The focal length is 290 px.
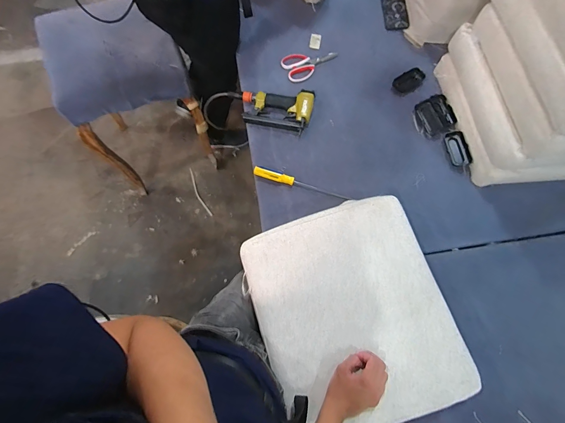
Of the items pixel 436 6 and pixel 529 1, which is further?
pixel 436 6

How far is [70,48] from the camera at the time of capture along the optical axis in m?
1.075

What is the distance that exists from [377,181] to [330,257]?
32.9cm

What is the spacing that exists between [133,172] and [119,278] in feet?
1.884

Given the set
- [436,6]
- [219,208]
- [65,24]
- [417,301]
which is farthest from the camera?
[219,208]

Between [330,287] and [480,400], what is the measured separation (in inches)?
17.75

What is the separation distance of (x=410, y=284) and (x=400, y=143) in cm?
45.7

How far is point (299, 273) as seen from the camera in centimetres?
68.6

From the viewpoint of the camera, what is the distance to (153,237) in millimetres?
1632

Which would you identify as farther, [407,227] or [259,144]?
[259,144]

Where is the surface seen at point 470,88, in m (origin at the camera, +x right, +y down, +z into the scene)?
(0.546, -0.357, 0.850)

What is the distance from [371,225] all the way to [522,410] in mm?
560

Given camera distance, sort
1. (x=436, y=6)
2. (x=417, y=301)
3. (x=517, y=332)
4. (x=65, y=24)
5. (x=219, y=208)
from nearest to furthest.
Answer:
(x=417, y=301) → (x=517, y=332) → (x=436, y=6) → (x=65, y=24) → (x=219, y=208)

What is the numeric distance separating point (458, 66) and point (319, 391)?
99.0 centimetres

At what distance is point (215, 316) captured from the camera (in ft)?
2.158

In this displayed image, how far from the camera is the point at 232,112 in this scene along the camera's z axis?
139.5 centimetres

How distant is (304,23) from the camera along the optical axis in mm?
1065

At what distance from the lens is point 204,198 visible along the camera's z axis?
1.798m

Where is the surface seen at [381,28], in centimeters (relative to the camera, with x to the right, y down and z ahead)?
(36.5, -67.8, 108.0)

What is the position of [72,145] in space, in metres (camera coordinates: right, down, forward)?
(-1.294, -0.408, 1.800)

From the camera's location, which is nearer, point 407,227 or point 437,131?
point 407,227

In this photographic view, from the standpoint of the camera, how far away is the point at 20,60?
6.772ft

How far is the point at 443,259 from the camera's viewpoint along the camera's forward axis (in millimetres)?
807
